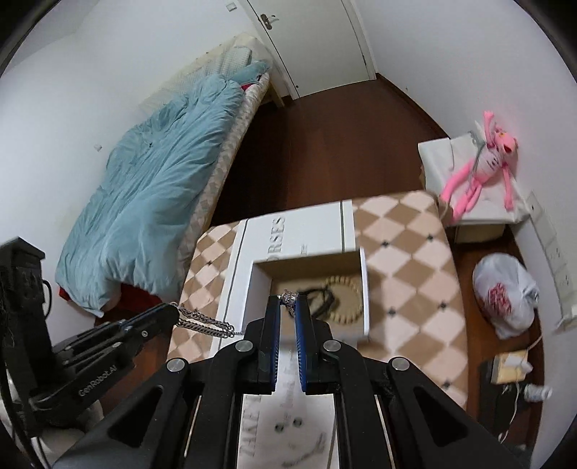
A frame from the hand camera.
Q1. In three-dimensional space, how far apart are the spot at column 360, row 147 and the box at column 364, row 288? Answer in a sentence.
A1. Going straight from the spot at column 360, row 147 to the box at column 364, row 288 covers 117.7cm.

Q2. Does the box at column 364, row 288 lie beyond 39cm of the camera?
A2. no

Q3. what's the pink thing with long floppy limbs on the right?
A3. a stuffed toy

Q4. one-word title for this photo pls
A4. Bedroom

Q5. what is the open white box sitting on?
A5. It's on the table with the checkered covering.

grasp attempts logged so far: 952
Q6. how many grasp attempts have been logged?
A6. 952 grasp attempts

